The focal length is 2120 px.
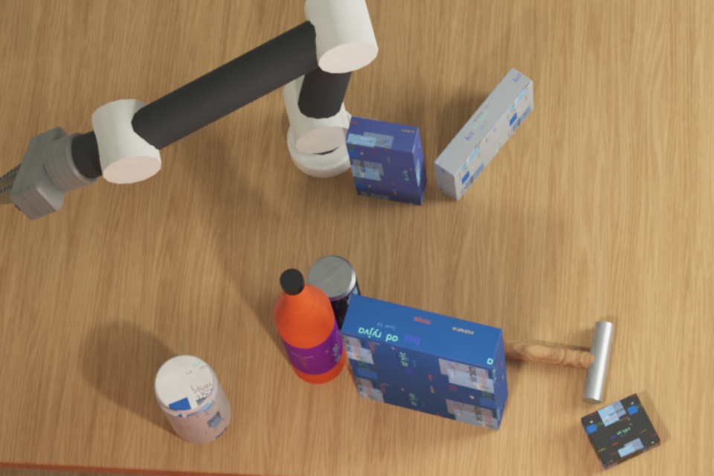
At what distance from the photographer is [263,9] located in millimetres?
3123

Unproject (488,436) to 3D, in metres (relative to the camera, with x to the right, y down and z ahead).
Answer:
(0.176, 0.266, 2.846)

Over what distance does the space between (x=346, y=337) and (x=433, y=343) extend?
4.46 inches

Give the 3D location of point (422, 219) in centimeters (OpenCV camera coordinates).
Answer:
(9.1, -2.6, 297.3)

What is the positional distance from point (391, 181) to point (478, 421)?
13.98 inches

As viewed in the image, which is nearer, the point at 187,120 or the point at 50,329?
the point at 187,120

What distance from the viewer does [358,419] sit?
9.421 ft

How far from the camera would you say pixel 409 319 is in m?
2.636

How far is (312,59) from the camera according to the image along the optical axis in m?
2.715

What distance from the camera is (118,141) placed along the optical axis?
2.760 meters

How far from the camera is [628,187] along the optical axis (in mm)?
2962

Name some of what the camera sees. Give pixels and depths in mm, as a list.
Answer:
- bottle (309, 329): 2714 mm

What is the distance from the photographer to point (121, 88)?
3.096 metres

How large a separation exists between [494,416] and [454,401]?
2.22 inches

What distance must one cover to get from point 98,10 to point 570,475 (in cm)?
99.3

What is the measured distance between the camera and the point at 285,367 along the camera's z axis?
2909mm
